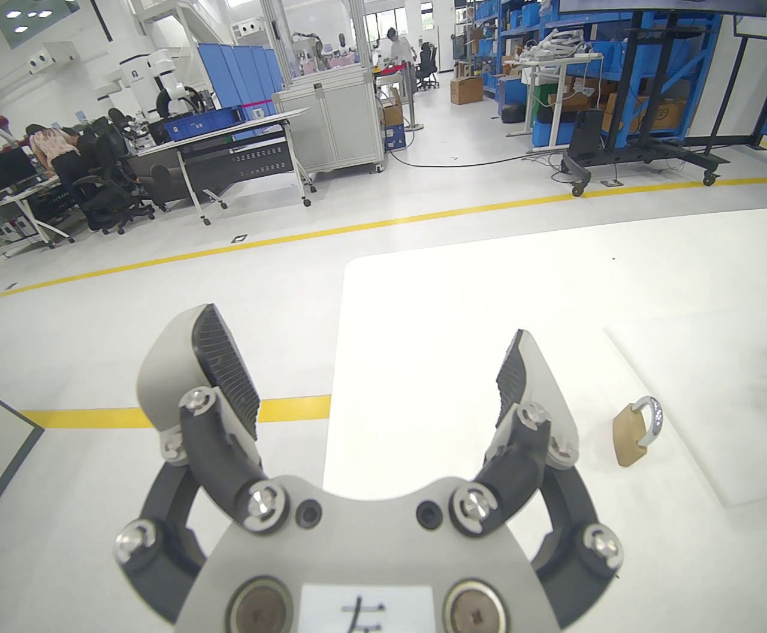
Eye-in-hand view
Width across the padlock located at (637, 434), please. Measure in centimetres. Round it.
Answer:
around 3 centimetres
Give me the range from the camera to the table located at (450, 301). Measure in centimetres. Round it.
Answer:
around 41 centimetres
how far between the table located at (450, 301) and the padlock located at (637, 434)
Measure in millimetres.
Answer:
around 248 millimetres
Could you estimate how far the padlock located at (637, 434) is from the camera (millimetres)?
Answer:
around 223 millimetres
